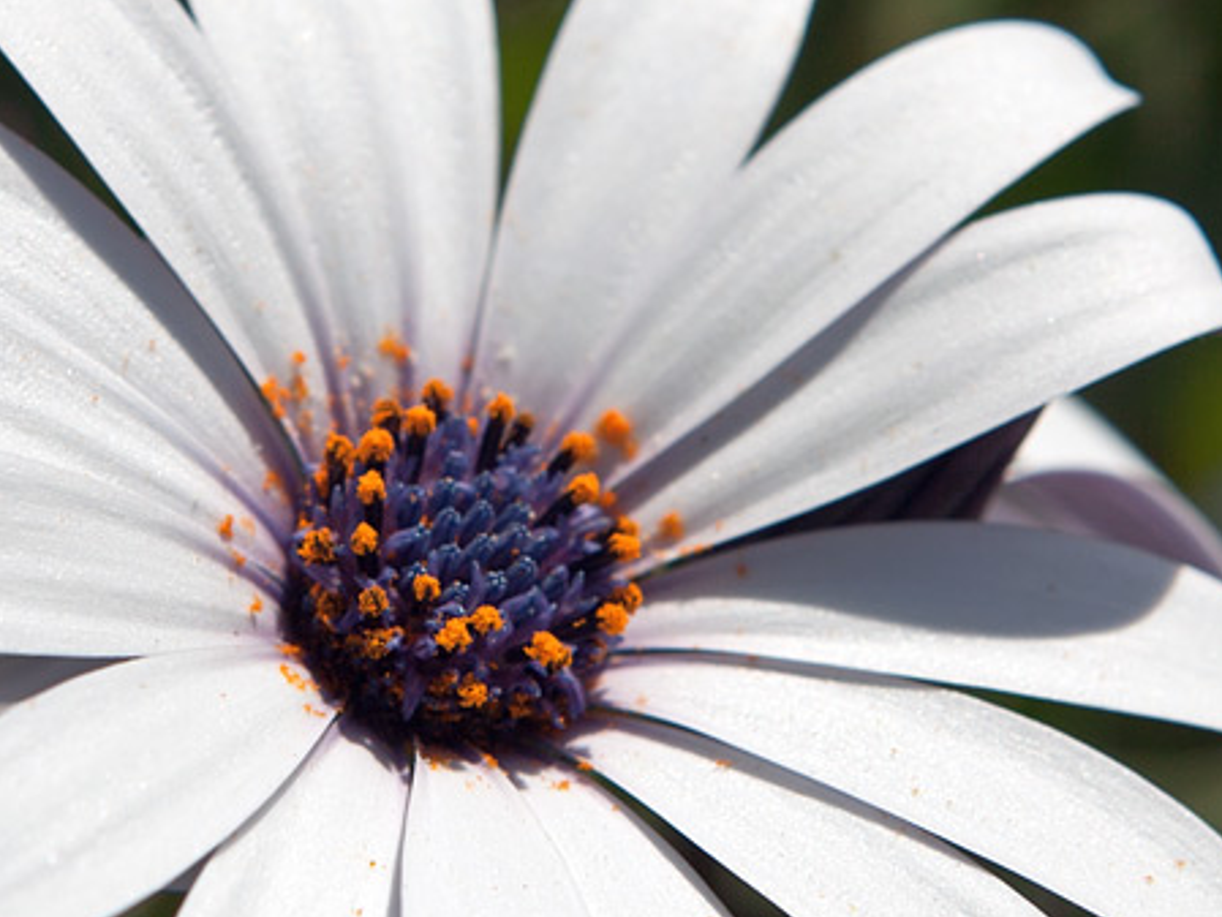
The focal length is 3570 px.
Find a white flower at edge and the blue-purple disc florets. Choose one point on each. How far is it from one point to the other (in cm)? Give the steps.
White flower at edge: pixel (298, 504), depth ~ 14.1 cm
Blue-purple disc florets: pixel (461, 572), depth ~ 14.1 cm
Difference in the image plane ~ 0.7 cm
Depth difference = 14.1 - 14.1 = 0.0 cm
Distance = sqrt(difference in the image plane**2 + depth difference**2) = sqrt(0.7**2 + 0.0**2) = 0.7 cm
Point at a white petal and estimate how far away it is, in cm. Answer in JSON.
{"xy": [1013, 624], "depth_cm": 13.7}
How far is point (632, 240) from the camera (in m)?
0.15
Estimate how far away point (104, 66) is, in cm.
13.4
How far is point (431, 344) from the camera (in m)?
0.15
